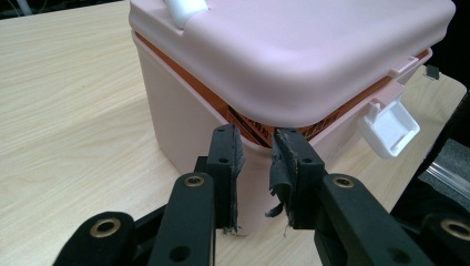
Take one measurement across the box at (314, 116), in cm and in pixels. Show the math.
True size ≈ 20.7 cm
Edges: (152, 116), (410, 116)
Apparent size = 410 - 152 = 258 px
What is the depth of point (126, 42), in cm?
39.9
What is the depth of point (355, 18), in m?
0.145
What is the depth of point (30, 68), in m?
0.326
